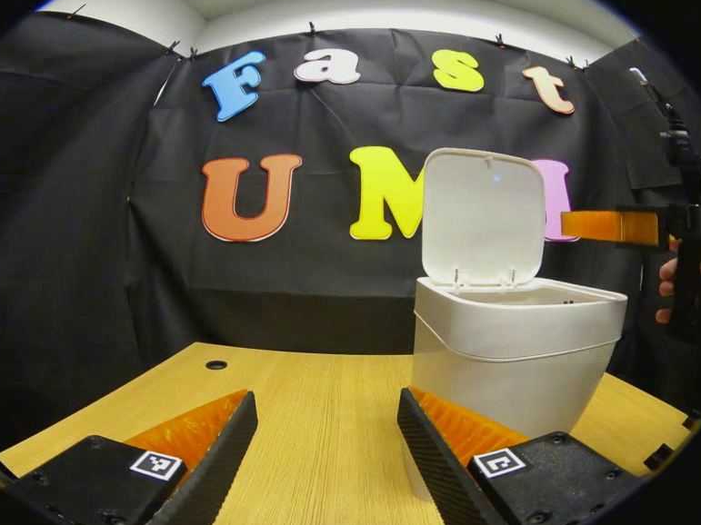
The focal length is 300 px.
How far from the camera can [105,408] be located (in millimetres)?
287

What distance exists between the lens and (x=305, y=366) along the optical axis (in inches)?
23.93

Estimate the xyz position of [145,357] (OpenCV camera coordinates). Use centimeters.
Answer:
(-64.7, 33.7, 70.5)

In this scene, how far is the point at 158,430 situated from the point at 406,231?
0.722 metres

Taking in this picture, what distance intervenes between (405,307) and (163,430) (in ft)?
2.276

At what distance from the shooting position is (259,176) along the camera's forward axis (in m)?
0.751

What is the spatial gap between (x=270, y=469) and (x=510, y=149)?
983 mm

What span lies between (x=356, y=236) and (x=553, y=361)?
60.4 centimetres

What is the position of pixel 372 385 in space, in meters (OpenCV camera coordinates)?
(0.046, 0.275, 0.525)

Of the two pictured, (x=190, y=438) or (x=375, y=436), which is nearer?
(x=190, y=438)

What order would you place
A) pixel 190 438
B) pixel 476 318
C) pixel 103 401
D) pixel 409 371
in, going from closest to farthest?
pixel 190 438 < pixel 476 318 < pixel 103 401 < pixel 409 371

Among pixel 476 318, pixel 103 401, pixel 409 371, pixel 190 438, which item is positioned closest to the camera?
pixel 190 438

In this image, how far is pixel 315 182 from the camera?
0.755 meters

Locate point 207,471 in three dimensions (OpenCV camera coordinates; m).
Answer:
(-0.047, 0.080, 0.064)

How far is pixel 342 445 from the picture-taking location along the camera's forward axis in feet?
1.048

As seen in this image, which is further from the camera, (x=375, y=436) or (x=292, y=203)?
(x=292, y=203)

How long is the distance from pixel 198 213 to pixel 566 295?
858 mm

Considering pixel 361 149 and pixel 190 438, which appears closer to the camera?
pixel 190 438

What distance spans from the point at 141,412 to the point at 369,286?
0.602 metres

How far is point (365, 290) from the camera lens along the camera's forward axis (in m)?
0.735

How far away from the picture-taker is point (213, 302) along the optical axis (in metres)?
0.738

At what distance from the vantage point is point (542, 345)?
0.179m

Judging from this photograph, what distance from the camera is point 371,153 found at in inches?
29.24
